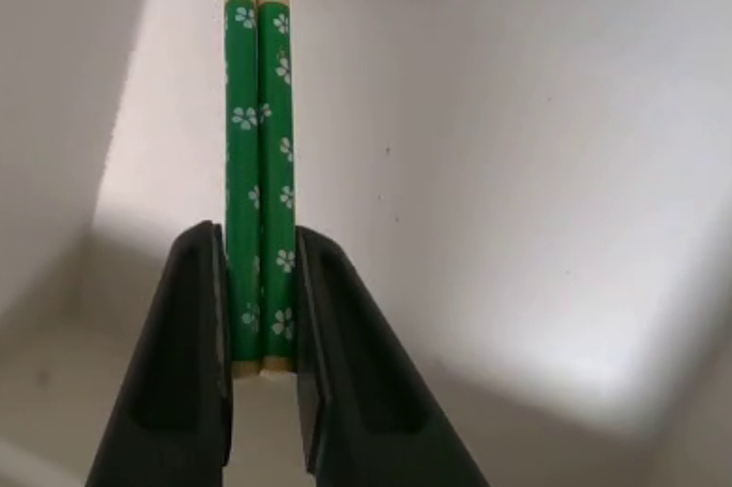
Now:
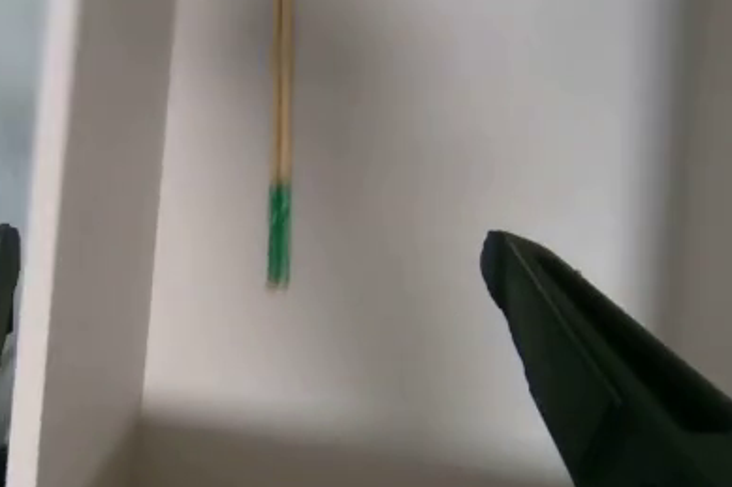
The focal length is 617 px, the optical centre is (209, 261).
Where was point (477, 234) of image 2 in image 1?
[573, 96]
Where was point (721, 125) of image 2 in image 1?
out of view
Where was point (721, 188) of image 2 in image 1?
out of view
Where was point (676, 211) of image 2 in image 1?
out of view
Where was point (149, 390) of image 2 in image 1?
[105, 202]
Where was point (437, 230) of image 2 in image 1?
[521, 78]
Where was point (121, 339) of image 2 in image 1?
[71, 140]
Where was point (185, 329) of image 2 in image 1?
[160, 138]
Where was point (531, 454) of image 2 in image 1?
[534, 371]
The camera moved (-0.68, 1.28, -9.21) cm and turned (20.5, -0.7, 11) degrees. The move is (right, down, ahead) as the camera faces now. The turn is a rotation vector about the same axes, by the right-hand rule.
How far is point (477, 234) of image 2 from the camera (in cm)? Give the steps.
Match in image 1: (573, 96)
Lens distortion: small
With the camera's turn undone = (573, 96) rotated by (-20.5, 0.7, -11) degrees = (549, 255)
Disparity in x = 549 - 477 = 72 px
Pixels from centre = 549 - 209 = 340 px
Depth = (focal length × move right - pixels from centre × move ahead) / disparity = (617 × (-0.68) - 340 × (-9.21)) / 72 = (-419.56 - (-3131.4)) / 72 = 2711.84 / 72 = 37.7 cm
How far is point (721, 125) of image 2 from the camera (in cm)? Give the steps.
Match in image 1: out of view, so can't triangulate
Depth ≈ 31.4 cm
